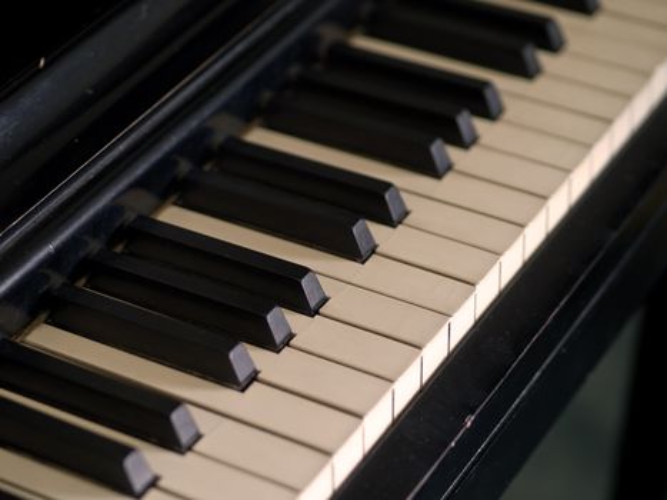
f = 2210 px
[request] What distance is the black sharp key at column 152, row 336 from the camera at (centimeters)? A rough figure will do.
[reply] 89
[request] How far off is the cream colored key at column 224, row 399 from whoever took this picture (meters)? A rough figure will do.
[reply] 0.87
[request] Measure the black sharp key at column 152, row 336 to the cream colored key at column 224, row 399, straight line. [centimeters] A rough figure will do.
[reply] 5
